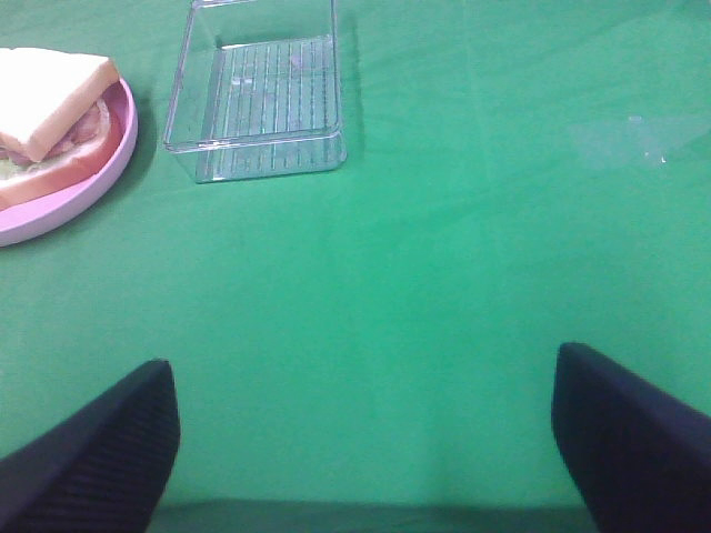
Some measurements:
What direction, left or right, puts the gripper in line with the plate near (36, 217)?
left
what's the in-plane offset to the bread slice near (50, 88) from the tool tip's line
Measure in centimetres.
left: 23.0; up: 3.1
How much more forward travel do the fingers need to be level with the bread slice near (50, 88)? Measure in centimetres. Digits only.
35.4
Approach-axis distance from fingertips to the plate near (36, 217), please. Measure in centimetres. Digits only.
28.2
